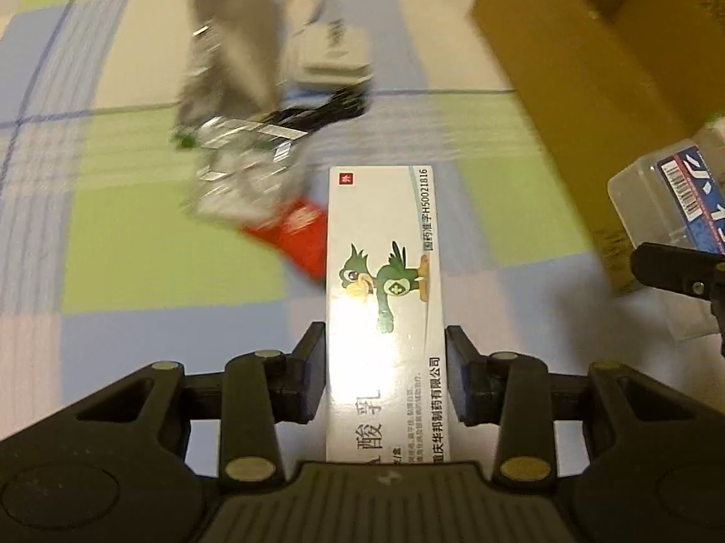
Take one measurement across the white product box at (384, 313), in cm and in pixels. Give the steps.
Real span ≈ 3.6 cm
Endpoints: (327, 315), (441, 313)
Span in pixels = √((441 − 327)² + (315 − 313)²) = 114 px
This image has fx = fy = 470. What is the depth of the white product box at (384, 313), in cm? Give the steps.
Depth = focal length × real span ÷ span in pixels = 470 × 3.6 ÷ 114 = 14.8 cm
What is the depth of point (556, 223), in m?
0.35
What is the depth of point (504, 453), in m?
0.07
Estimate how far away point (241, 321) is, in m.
0.27
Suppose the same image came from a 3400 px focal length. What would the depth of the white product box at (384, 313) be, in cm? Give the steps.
Depth = focal length × real span ÷ span in pixels = 3400 × 3.6 ÷ 114 = 107.4 cm
